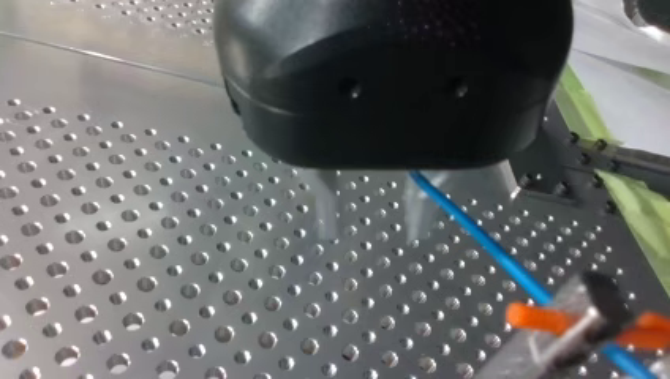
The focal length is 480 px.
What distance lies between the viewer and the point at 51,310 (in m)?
0.209

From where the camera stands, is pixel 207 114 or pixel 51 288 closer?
pixel 51 288

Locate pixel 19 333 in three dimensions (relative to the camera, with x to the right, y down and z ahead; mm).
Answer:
(-133, 54, 199)

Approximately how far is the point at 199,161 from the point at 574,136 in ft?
1.091

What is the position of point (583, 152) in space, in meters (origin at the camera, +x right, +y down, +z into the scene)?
(0.213, -0.046, 0.423)

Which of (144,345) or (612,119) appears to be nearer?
(144,345)

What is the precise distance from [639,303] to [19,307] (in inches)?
13.68

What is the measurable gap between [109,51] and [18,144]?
0.114 meters

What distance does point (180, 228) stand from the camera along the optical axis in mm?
257

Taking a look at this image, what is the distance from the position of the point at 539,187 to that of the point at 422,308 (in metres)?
0.164

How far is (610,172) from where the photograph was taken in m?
0.418

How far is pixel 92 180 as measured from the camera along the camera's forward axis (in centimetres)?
26.4

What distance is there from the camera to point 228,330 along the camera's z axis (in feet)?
0.736

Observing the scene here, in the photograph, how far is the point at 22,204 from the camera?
24.2 cm

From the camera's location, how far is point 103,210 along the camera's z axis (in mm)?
252

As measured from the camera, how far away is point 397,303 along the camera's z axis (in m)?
0.260

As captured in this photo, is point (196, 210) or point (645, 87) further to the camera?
point (645, 87)
